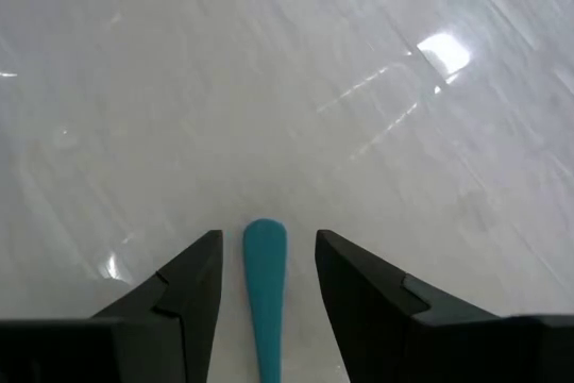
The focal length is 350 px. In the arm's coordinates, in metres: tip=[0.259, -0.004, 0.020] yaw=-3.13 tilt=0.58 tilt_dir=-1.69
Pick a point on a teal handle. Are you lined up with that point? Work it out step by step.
Teal handle: pixel (265, 309)
Going straight down, the gripper lands at: (265, 252)
Error right in the image ~ 0.000 m
Error up in the image ~ -0.021 m
Image right, in the arm's axes = (cos(yaw), sin(yaw)) = (cos(-3.13), sin(-3.13)) = (-1.000, -0.012)
Image up, in the arm's axes = (-sin(yaw), cos(yaw)) = (0.012, -1.000)
Move = error right * image right + error up * image up = 0.000 * (-1.000, -0.012) + (-0.021) * (0.012, -1.000) = (0.000, 0.021) m
New position = tip + move = (0.259, -0.004) + (0.000, 0.021) = (0.259, 0.017) m
Distance to move = sqrt(0.000**2 + 0.021**2) = 0.021 m
Lined up (within 0.02 m)? 0.021 >= 0.02, so no
